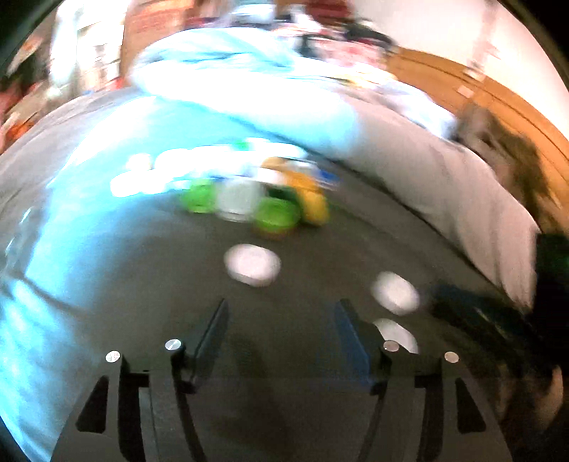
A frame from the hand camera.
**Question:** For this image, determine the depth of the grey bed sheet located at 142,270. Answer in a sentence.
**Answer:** In this image, the depth of the grey bed sheet located at 142,270 is roughly 132 mm.

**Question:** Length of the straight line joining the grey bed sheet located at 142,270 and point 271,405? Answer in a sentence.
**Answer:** Measured point to point, the grey bed sheet located at 142,270 and point 271,405 are 121 mm apart.

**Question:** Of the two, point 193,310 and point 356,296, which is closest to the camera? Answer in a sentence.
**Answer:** Of the two, point 193,310 and point 356,296, the one nearest the camera is point 193,310.

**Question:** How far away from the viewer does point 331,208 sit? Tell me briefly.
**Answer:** Measured from the camera, point 331,208 is 230 mm away.

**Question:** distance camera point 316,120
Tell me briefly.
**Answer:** Measured from the camera, point 316,120 is 300 mm away.

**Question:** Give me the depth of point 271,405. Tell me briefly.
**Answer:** The depth at point 271,405 is 95 mm.

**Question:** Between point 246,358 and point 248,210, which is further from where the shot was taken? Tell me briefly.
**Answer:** For point 248,210 versus point 246,358, the deeper object is point 248,210.

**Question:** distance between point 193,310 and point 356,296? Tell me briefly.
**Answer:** The estimated distance from point 356,296 to point 193,310 is 118 mm.

